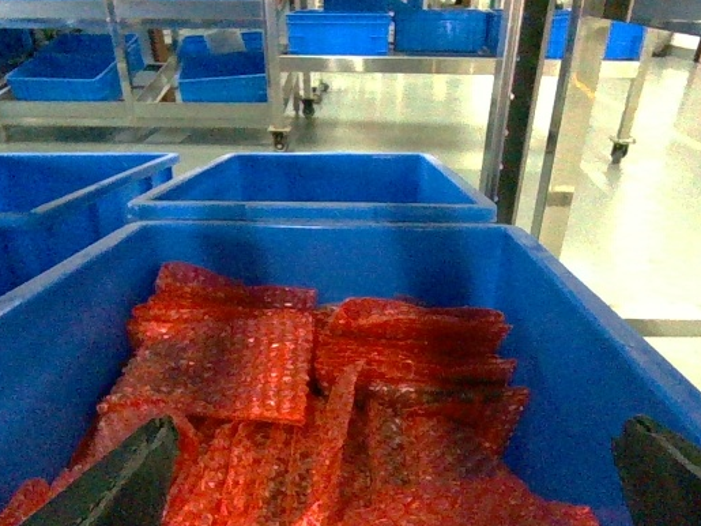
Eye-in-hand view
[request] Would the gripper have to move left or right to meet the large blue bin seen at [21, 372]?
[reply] left
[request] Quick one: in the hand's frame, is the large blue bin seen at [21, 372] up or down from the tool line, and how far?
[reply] 0.115 meters down
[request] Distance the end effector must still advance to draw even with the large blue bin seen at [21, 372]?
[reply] 0.167 meters
